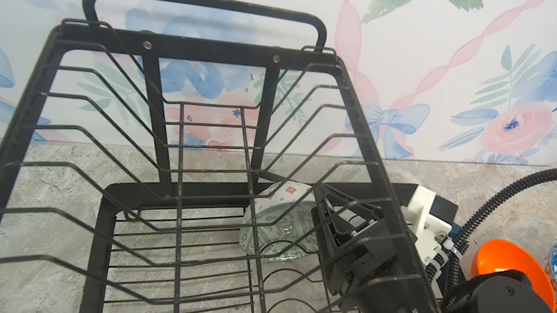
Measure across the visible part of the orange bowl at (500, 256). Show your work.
True span: about 11.0 cm
Edge pixels: (477, 251), (552, 286)
Span in pixels = sqrt((552 - 477)^2 + (286 - 251)^2) = 83 px
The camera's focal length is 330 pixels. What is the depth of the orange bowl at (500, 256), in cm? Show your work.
Depth = focal length * true span / span in pixels = 330 * 11.0 / 83 = 43.7 cm
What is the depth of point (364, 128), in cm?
23.4
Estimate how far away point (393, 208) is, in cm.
20.0
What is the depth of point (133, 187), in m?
0.370
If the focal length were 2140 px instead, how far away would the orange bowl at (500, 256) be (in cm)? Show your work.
Depth = focal length * true span / span in pixels = 2140 * 11.0 / 83 = 283.6 cm
